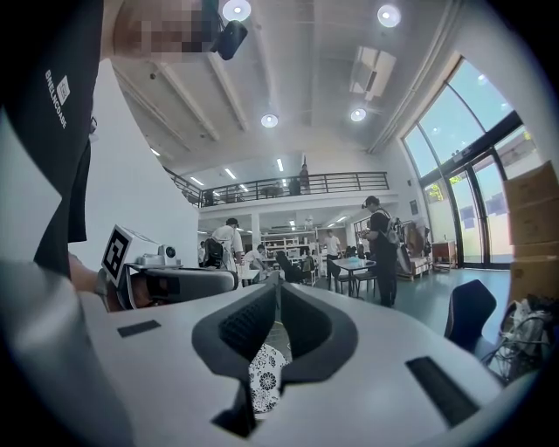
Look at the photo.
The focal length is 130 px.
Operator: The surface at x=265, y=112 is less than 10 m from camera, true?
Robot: yes
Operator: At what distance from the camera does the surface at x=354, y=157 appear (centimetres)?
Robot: 467.6 cm.
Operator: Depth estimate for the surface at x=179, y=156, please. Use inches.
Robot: It's roughly 223.2 in from the lens.
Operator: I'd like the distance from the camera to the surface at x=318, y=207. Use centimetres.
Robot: Close to 441.4 cm.
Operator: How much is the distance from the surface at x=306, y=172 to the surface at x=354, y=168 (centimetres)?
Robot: Best guess: 194.6 cm.
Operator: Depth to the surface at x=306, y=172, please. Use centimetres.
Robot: 511.0 cm from the camera.
